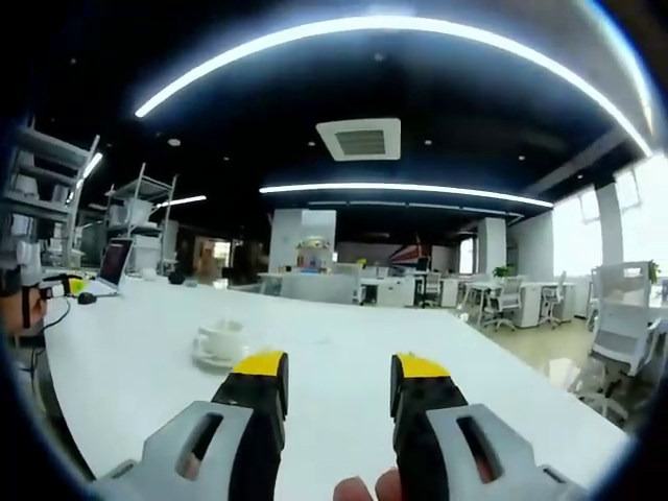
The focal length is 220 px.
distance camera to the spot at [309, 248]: 4.36 meters
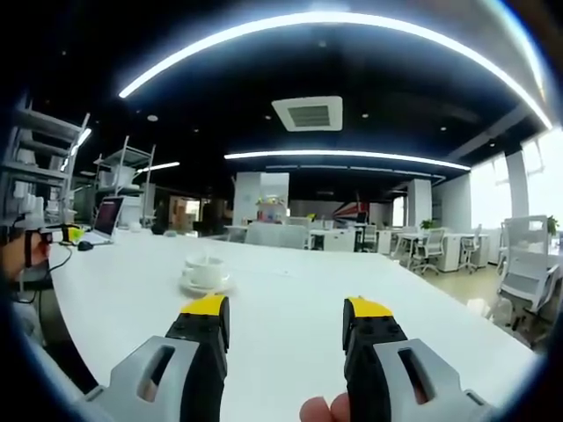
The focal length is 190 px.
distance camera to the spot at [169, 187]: 5.11 meters
